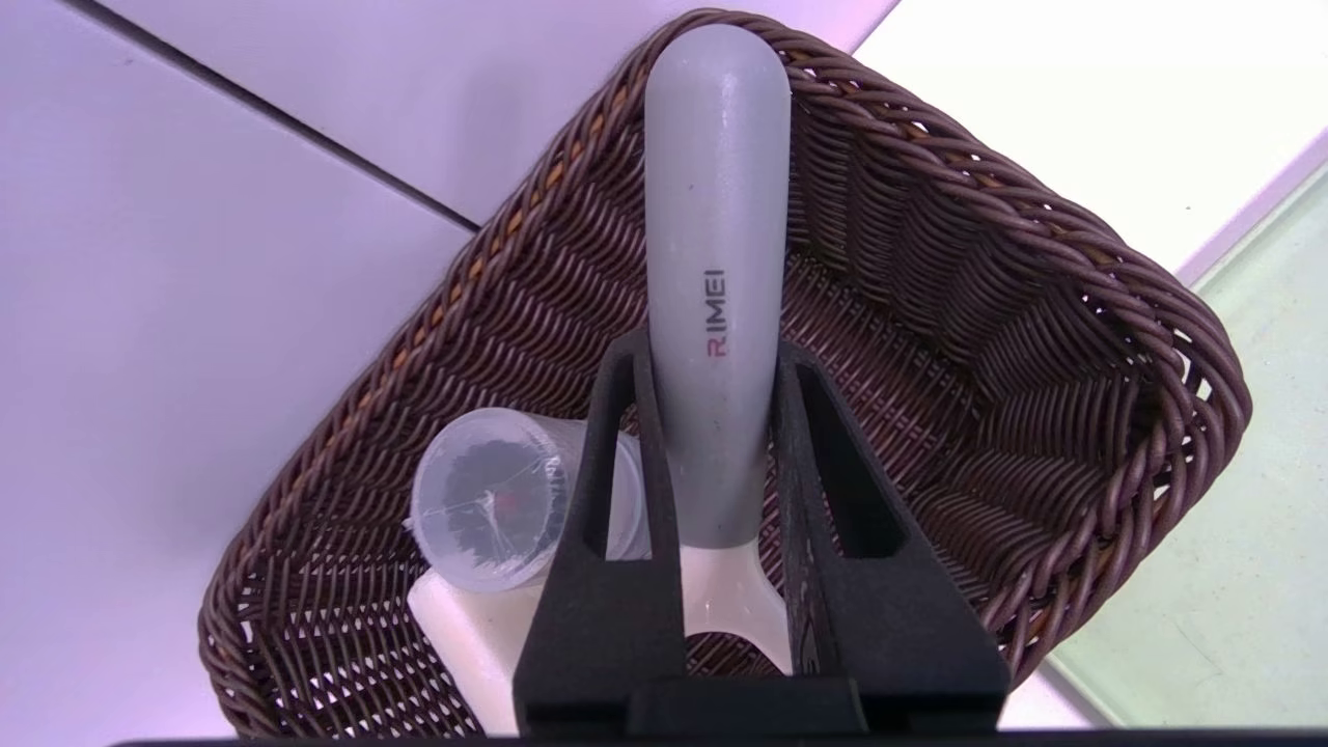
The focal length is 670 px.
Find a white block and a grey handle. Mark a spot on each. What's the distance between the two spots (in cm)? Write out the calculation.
White block: at (468, 634), depth ~ 24.3 cm
Grey handle: at (714, 260), depth ~ 11.0 cm
Gap across the image ~ 13.8 cm
Depth gap = 24.3 - 11.0 = 13.3 cm
Distance = sqrt(gap across the image**2 + depth gap**2) = sqrt(13.8**2 + 13.3**2) = 19.2 cm
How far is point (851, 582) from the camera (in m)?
0.080
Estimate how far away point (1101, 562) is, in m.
0.153
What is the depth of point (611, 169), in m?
0.231
